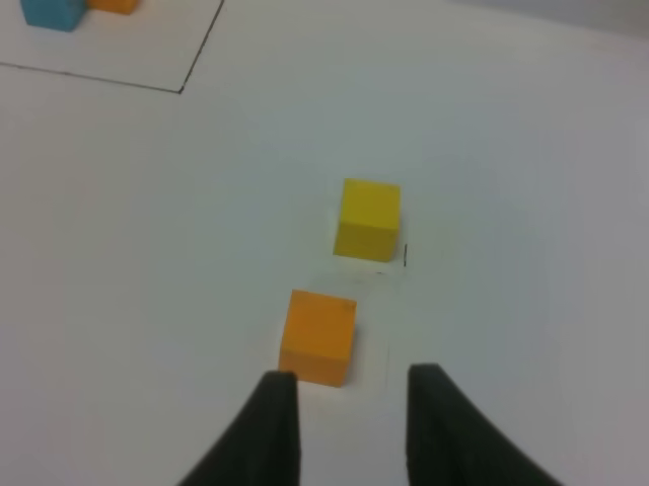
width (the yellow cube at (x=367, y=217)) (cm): 4.0
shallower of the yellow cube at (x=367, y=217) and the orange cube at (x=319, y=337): orange cube
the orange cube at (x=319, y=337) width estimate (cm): 4.0
